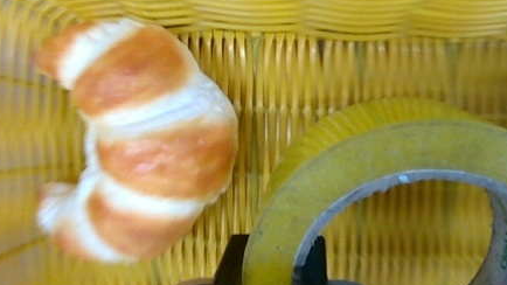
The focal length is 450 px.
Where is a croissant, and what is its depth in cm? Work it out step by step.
Pixel: (141, 133)
Edges: (135, 261), (139, 23)
Span in the image = √((139 - 135)² + (261 - 23)²) = 238 px
Actual span ≈ 9.4 cm
Distance from the camera = focal length · actual span / span in the image = 450 · 9.4 / 238 = 17.8 cm
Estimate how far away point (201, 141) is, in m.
0.167
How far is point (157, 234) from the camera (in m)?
0.173
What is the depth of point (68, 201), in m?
0.184
